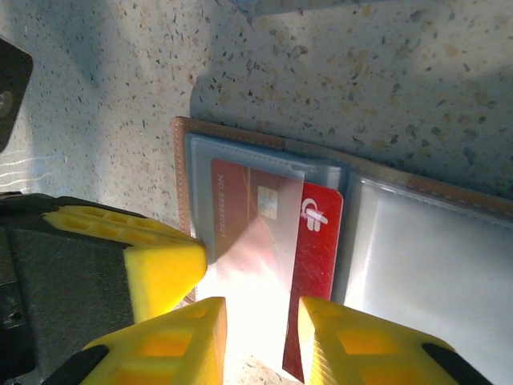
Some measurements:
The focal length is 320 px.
Operator: Along the gripper's pointing direction, how far is the fingertip plane from the red card at [321, 206]?
Robot: It's 1.5 centimetres.
Operator: Left or right of the gripper: the red card at [321, 206]?
Robot: Hmm, right.
Operator: In the wrist cam, what up/down offset separates the end effector's pointing axis from the red card at [321, 206]?
Robot: Around 2.7 centimetres up, I think.
